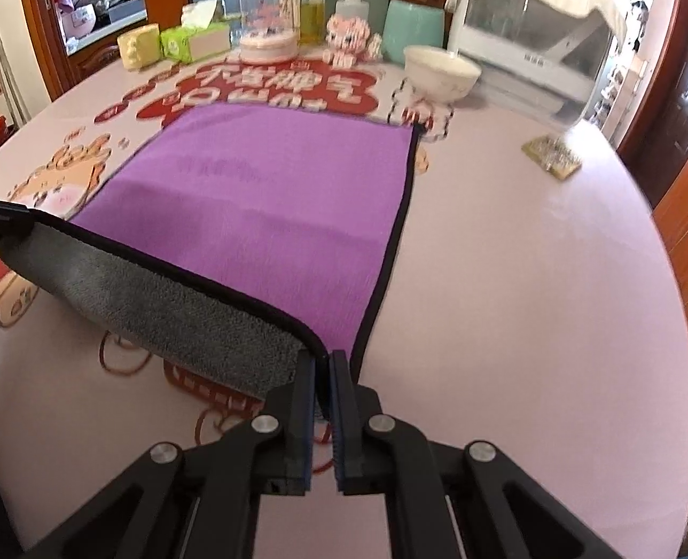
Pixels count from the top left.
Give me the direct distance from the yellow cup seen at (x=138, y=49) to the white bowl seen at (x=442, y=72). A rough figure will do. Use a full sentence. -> distance from the yellow cup seen at (x=138, y=49) to the white bowl seen at (x=442, y=72) is roughly 56 centimetres
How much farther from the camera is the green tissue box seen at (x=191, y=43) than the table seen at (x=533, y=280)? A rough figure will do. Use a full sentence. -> The front-to-back separation from the table seen at (x=533, y=280) back to the green tissue box seen at (x=191, y=43) is 19 centimetres.
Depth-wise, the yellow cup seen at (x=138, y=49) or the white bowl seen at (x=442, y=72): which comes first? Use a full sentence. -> Of the white bowl seen at (x=442, y=72) and the yellow cup seen at (x=138, y=49), the one nearer the lens is the white bowl.
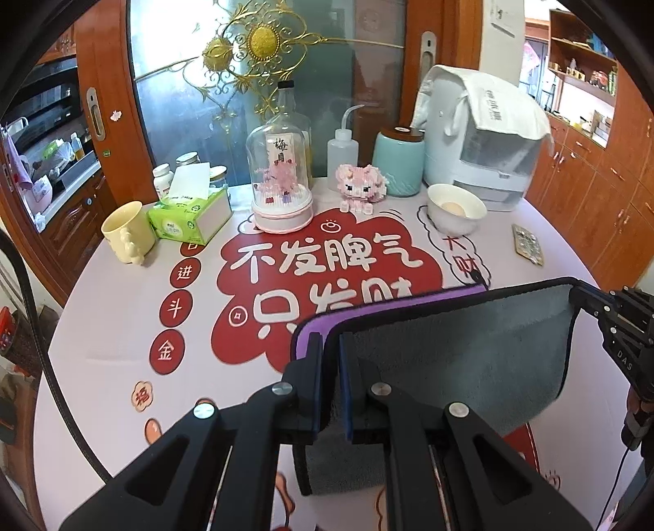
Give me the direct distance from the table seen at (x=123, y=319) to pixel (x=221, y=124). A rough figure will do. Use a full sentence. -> distance from the table seen at (x=123, y=319) to pixel (x=221, y=124) is roughly 45 centimetres
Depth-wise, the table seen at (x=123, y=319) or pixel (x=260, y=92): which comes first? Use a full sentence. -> Of pixel (x=260, y=92) and the table seen at (x=123, y=319), the one nearer the lens is the table seen at (x=123, y=319).
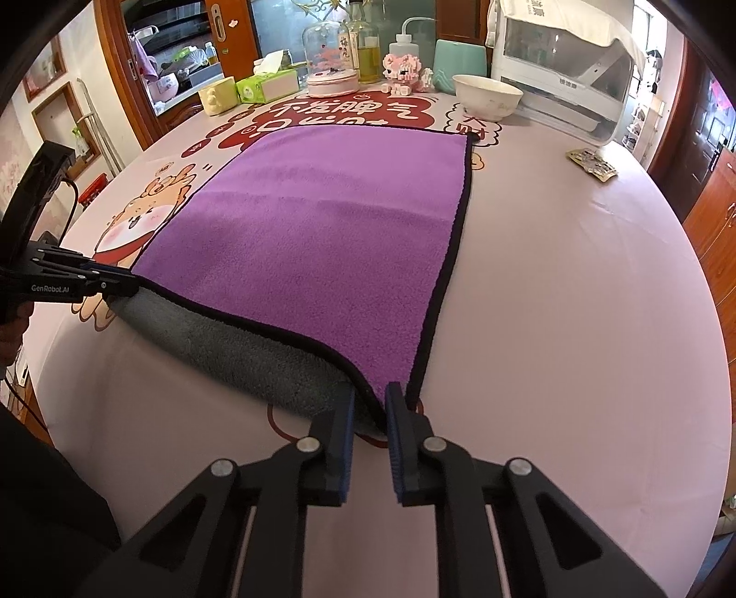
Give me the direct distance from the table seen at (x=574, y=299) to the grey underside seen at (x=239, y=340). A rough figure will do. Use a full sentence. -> distance from the table seen at (x=574, y=299) to the grey underside seen at (x=239, y=340) is roughly 23 centimetres
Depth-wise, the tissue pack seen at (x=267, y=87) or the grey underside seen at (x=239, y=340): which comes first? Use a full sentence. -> Of the grey underside seen at (x=239, y=340) and the tissue pack seen at (x=267, y=87), the one nearer the lens is the grey underside.
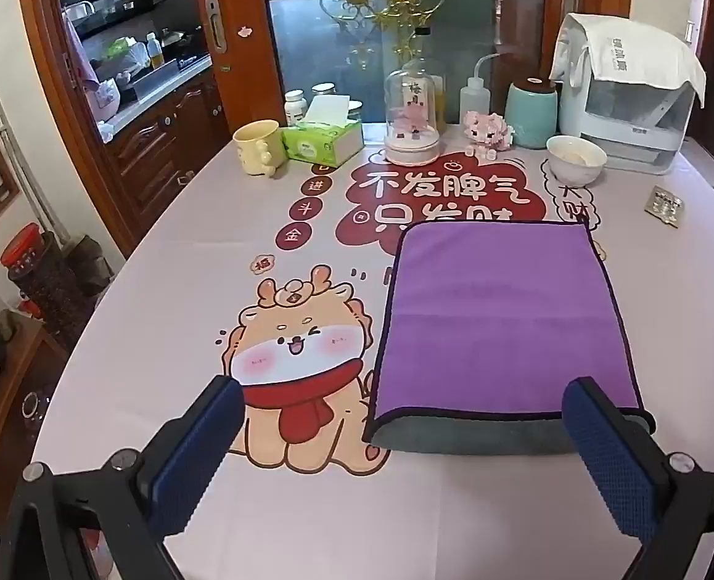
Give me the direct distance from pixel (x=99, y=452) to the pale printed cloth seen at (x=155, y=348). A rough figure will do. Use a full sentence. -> distance from pixel (x=99, y=452) to the pale printed cloth seen at (x=155, y=348) is roughly 17 centimetres
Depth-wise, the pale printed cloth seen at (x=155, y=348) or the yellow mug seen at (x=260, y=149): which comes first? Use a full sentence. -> Of the yellow mug seen at (x=260, y=149) and the pale printed cloth seen at (x=155, y=348), the one nearer the lens is the pale printed cloth.
